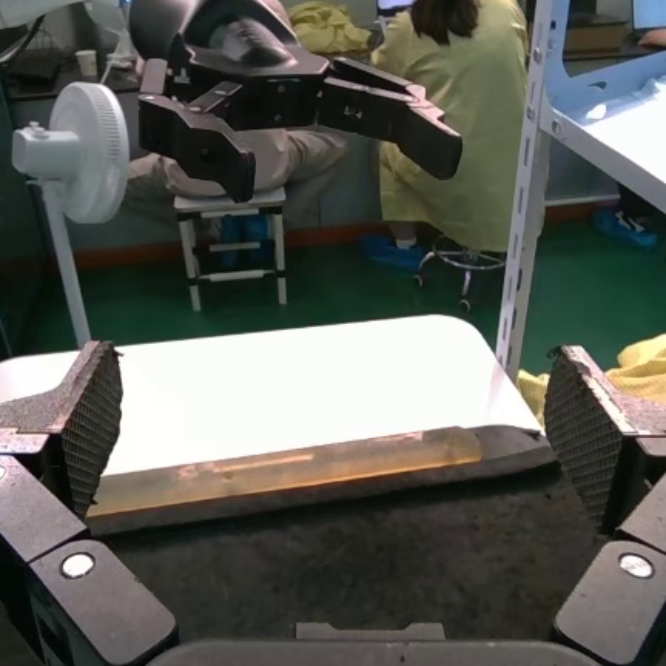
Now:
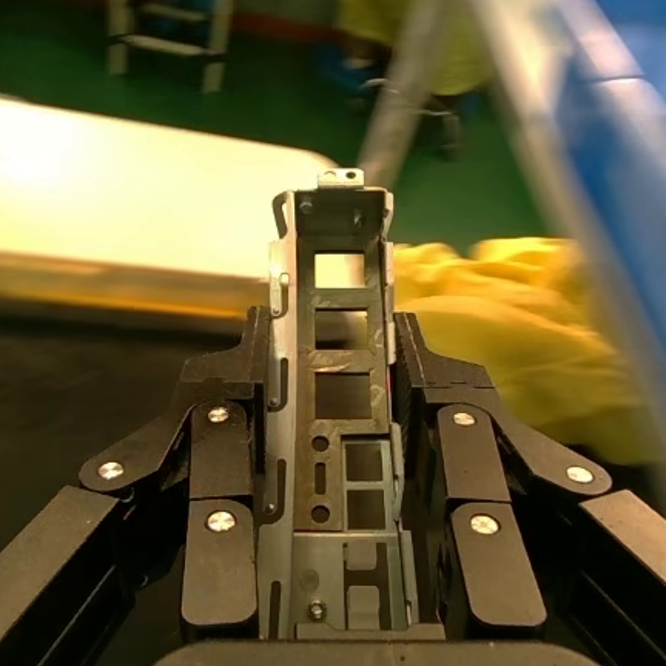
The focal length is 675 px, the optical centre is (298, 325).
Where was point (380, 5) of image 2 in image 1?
[416, 194]
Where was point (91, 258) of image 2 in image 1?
[299, 448]
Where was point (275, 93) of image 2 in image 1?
[338, 289]
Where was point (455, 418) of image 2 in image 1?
on the gripper
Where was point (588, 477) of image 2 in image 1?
on the gripper
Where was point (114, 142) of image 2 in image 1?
[275, 350]
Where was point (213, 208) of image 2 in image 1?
[378, 382]
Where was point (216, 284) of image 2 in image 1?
[414, 443]
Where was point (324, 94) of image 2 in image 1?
[382, 278]
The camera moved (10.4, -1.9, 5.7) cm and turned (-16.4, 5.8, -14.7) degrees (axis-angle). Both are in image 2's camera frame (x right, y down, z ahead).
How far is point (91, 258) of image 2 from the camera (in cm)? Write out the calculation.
In image 1: (299, 448)
Lens distortion: small
With the camera's turn undone = (299, 448) rotated by (16.4, -5.8, 14.7) degrees = (225, 243)
Parallax in x = 225 - 91 = 134 px
Pixels from centre = 225 - 298 = -73 px
Depth = (focal length · move right - pixels from centre · move ahead) / parallax = (675 · 10.4 - (-73) · 5.7) / 134 = (7020 - (-416.1)) / 134 = 7436.1 / 134 = 55.5 cm
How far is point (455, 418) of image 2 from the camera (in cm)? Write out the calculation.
In image 1: it moves with the camera, so can't triangulate
Depth ≈ 10.6 cm
